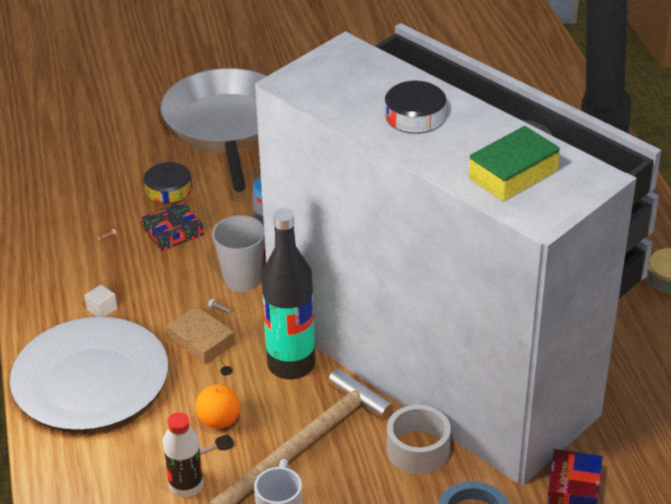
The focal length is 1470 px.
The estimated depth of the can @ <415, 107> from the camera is 2.0 meters.
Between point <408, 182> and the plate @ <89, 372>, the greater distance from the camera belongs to the plate @ <89, 372>.
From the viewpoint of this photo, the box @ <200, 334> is 2.3 meters away.
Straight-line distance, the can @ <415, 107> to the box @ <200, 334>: 0.6 meters.
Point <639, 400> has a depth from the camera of 2.2 meters.
